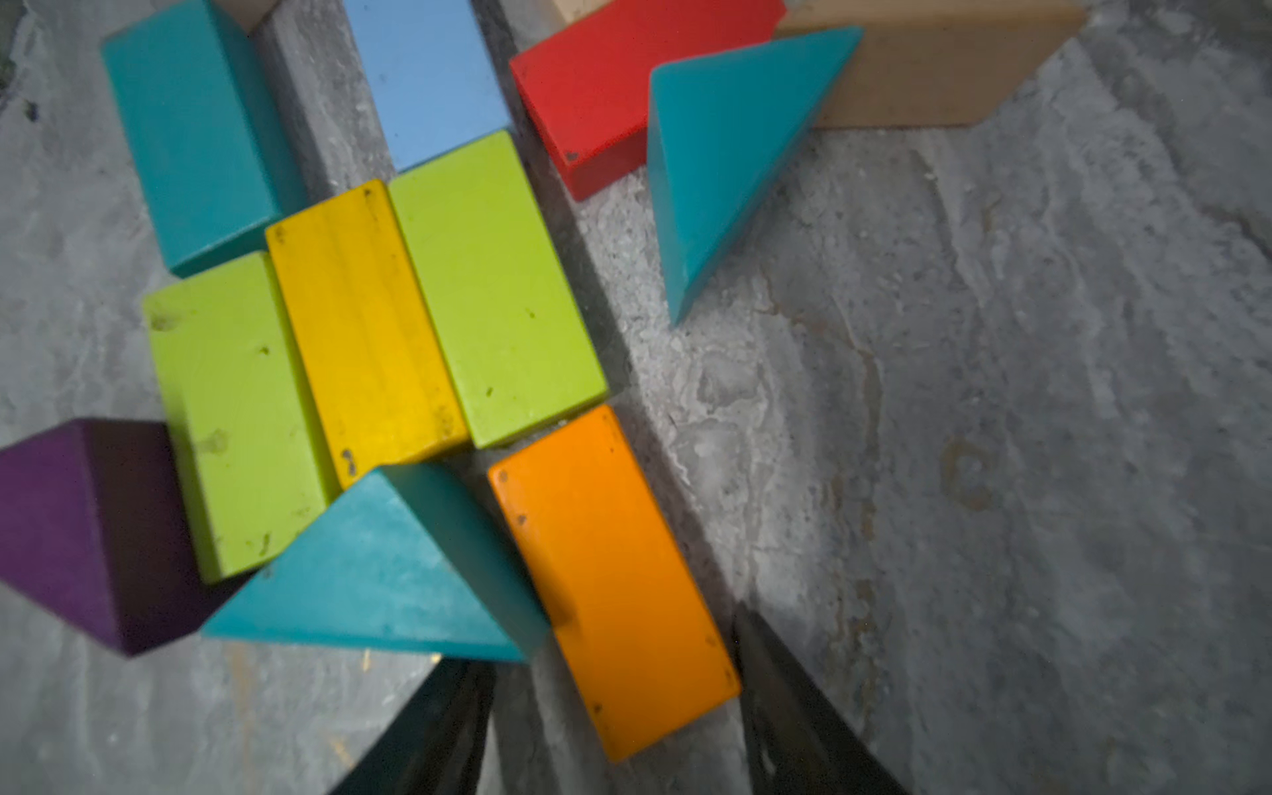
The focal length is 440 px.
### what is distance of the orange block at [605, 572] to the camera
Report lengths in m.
0.085

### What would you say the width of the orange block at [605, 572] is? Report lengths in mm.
27

